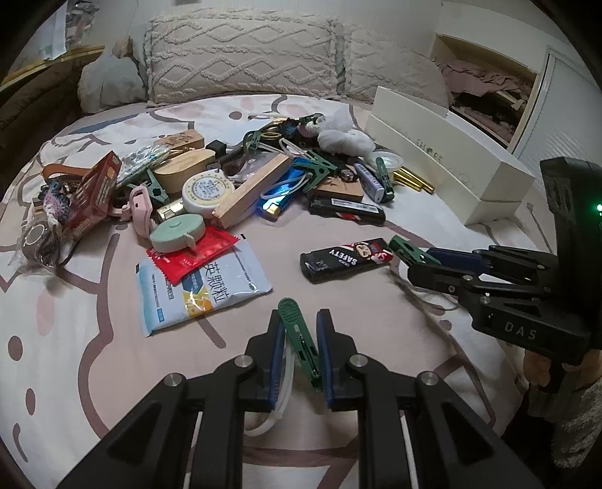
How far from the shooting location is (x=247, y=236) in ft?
0.64

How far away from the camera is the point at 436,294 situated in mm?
178

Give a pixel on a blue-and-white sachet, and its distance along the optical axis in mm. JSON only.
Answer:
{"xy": [205, 286], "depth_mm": 149}

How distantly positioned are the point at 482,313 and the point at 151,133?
1.617ft

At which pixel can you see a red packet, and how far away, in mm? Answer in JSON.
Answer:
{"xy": [194, 254], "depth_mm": 162}

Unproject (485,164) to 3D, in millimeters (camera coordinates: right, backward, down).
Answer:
(250, -214, -125)

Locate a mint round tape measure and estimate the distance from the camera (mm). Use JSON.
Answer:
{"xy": [177, 233], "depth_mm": 159}

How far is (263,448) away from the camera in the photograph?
9.2cm

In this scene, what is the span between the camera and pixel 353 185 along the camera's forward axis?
0.809 ft

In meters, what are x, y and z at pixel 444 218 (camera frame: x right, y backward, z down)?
(0.194, -0.262, -0.053)

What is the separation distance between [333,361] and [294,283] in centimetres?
9.5

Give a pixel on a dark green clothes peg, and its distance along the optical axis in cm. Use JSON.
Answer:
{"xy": [299, 340], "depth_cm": 10.8}

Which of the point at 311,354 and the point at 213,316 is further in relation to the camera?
the point at 213,316

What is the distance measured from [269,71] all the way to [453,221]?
0.70 m

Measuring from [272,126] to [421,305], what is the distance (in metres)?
0.31

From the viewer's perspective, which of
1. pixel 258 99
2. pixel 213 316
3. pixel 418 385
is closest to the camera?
pixel 418 385

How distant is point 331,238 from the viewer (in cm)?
20.6

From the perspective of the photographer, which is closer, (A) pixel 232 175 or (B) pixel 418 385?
(B) pixel 418 385

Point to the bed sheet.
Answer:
(94, 339)

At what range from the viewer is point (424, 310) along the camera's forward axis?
0.544ft

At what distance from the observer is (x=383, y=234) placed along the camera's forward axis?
220mm

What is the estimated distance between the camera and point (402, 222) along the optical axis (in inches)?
9.43
